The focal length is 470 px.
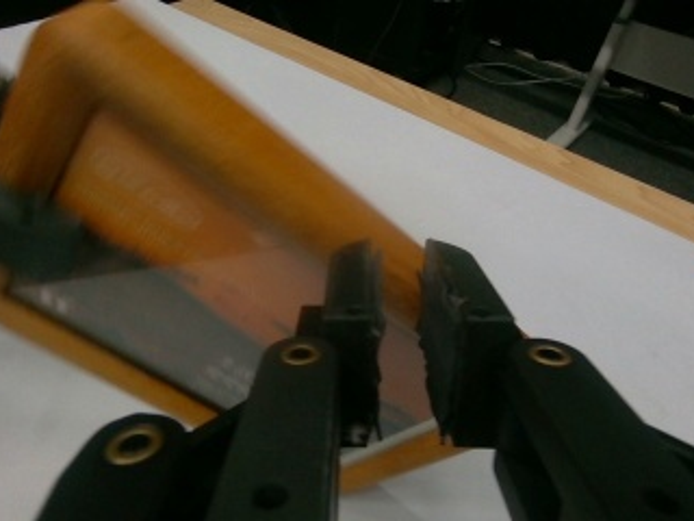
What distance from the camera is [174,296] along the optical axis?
0.454 feet

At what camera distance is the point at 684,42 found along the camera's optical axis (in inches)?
55.23

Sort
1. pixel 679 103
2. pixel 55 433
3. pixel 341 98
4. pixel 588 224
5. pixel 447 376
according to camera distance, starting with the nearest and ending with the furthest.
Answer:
pixel 447 376 → pixel 55 433 → pixel 588 224 → pixel 341 98 → pixel 679 103

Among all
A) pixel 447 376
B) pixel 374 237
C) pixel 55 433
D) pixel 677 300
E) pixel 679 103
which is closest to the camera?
pixel 447 376

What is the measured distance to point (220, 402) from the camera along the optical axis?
0.17 metres

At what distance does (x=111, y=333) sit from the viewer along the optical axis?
0.15 m

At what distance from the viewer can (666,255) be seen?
13.50 inches

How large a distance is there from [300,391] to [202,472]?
0.02m

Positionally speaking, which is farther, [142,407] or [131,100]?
[142,407]

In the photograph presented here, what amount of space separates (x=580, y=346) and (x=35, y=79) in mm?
289

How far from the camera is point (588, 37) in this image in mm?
1704

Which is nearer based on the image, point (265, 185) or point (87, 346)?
point (265, 185)

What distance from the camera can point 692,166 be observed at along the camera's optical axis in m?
1.62

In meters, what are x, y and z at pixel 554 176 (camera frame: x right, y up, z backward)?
(0.193, 0.078, -0.435)

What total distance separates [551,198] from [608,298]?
0.10 metres

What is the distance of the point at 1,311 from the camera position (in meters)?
0.15

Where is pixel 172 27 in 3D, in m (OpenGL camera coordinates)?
(-0.206, 0.276, -0.556)

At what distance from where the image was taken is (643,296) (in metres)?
0.31

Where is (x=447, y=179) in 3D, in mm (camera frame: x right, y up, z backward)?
(83, 67, -386)

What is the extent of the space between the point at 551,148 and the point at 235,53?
1.158 feet

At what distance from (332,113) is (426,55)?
4.365 feet

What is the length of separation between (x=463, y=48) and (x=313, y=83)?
51.36 inches

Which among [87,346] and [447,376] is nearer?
[447,376]
